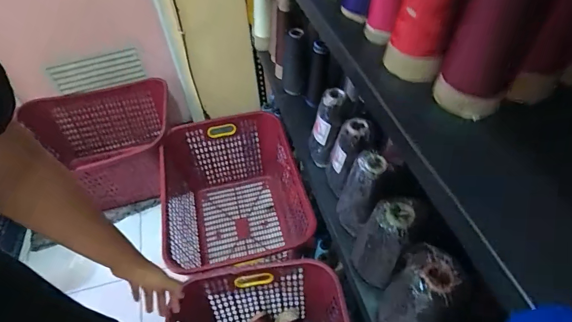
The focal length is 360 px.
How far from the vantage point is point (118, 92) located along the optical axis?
4.499ft

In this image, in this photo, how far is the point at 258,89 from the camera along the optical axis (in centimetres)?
135.7

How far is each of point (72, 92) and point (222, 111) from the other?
54.5 cm

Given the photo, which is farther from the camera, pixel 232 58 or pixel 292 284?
pixel 232 58

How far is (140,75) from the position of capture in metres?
1.357

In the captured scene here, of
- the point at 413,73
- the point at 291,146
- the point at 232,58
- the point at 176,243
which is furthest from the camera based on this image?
the point at 232,58

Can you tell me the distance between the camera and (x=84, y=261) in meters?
1.211

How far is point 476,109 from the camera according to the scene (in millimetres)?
362

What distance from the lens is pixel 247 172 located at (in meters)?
1.378

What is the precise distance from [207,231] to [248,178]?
25.3 centimetres

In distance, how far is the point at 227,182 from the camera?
137.3 centimetres

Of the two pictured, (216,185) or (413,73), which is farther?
(216,185)

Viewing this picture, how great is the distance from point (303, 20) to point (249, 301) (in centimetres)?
73.9

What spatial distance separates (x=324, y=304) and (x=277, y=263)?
10.55 inches

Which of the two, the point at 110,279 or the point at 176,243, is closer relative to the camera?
the point at 176,243

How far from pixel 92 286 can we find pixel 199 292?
0.502m

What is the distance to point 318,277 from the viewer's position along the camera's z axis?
1028 millimetres

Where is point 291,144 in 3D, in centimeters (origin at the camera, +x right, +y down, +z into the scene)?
(1.9, -5.5, 119.0)

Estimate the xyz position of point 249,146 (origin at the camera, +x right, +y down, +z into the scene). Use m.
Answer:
(-0.135, -0.054, 1.315)

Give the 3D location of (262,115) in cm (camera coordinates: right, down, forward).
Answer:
(-8.3, -15.6, 123.4)

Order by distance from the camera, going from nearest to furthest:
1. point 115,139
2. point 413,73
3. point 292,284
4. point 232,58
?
point 413,73, point 292,284, point 232,58, point 115,139

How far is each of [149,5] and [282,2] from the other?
1.692 feet

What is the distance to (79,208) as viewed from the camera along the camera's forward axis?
16.79 inches
